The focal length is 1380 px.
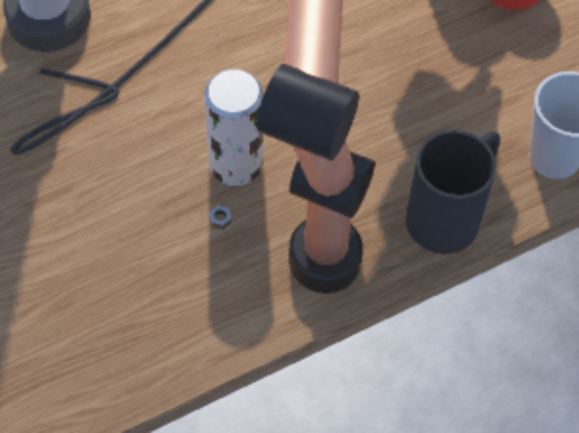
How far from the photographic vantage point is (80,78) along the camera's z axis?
139.6cm

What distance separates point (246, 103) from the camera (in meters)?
1.234

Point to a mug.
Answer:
[456, 174]

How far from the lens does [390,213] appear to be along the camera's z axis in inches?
52.62

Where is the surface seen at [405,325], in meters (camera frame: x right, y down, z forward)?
(0.189, 0.177, 2.286)

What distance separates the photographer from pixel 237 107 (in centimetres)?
123.2

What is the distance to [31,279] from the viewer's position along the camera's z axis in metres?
1.296

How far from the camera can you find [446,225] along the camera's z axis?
1266mm

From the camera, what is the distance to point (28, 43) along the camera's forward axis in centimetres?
140.5

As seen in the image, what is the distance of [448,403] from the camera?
2226 millimetres
